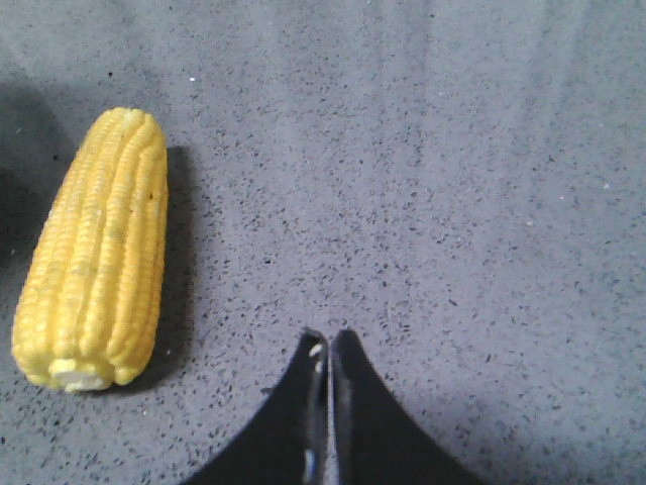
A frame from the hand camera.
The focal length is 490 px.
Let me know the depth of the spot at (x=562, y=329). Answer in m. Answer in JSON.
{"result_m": 0.208}

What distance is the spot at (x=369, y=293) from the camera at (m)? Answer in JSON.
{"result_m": 0.227}

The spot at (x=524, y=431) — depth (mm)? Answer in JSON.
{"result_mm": 182}

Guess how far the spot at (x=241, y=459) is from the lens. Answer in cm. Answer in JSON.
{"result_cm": 6.8}

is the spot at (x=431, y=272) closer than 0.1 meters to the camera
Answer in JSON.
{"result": false}

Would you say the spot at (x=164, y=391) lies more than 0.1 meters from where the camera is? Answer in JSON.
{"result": true}

